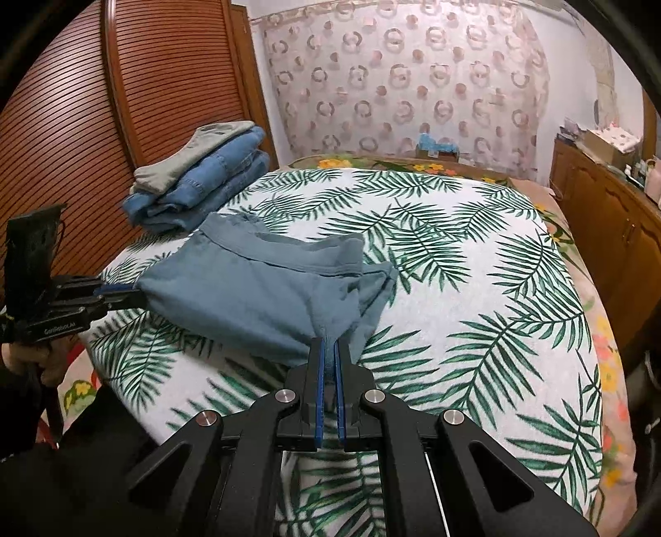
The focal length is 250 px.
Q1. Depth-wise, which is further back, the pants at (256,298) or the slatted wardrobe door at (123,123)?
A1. the slatted wardrobe door

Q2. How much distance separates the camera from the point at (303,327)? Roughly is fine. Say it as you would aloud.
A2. six inches

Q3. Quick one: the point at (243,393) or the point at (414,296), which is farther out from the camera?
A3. the point at (414,296)

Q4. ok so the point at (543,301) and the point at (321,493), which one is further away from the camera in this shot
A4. the point at (543,301)

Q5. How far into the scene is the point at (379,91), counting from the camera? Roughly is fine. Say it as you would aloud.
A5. sixty-six inches

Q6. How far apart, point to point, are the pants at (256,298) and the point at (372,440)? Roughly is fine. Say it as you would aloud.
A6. five inches

